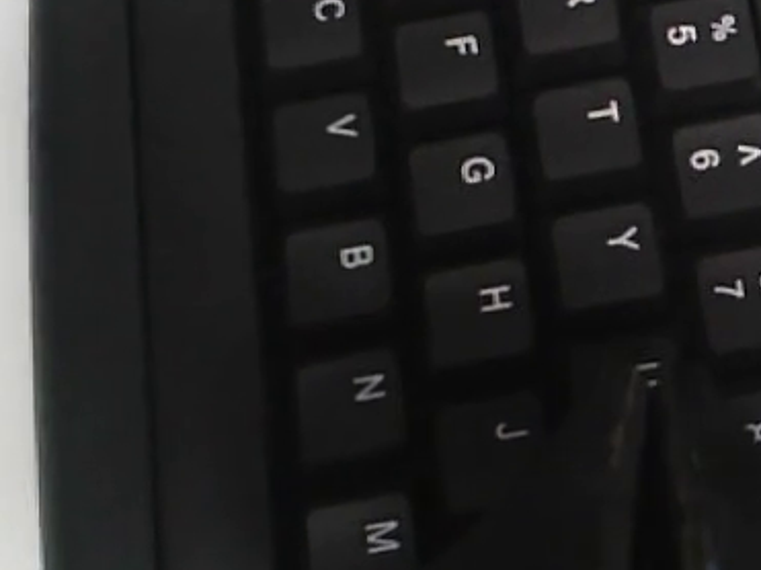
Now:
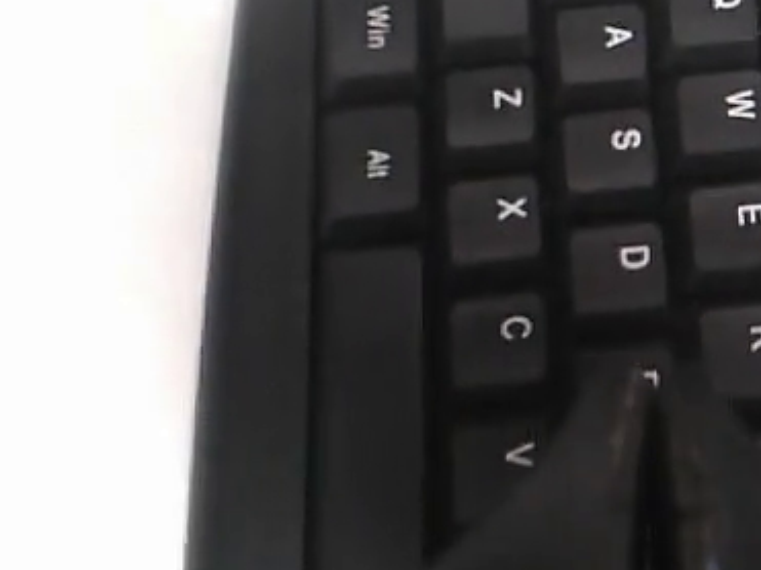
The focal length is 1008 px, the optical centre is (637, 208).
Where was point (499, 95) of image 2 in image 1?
out of view
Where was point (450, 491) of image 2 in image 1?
[273, 171]
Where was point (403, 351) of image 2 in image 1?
[216, 44]
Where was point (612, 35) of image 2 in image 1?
out of view
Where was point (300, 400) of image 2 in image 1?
[120, 105]
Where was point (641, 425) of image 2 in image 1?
on the gripper
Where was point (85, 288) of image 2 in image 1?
out of view
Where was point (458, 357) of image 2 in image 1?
[272, 43]
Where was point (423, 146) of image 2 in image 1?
out of view
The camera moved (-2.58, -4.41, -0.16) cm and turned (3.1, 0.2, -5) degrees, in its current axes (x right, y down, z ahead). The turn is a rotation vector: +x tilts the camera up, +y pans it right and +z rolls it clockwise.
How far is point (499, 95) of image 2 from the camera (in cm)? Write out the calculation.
In image 1: out of view, so can't triangulate
Depth by eye: about 16.8 cm
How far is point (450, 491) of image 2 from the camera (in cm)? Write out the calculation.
In image 1: (273, 171)
Lens distortion: small
Corrected for the turn = (273, 171) rotated by (-3.1, -0.2, 5) degrees = (272, 194)
Disparity in y = 194 - 491 = -297 px
Pixels from centre = 194 - 208 = -14 px
Depth = (focal length * move down - pixels from centre * move ahead) / disparity = (1008 * (-4.41) - (-14) * (-0.16)) / (-297) = (-4445.28 - 2.24) / (-297) = -4447.52 / (-297) = 15.0 cm
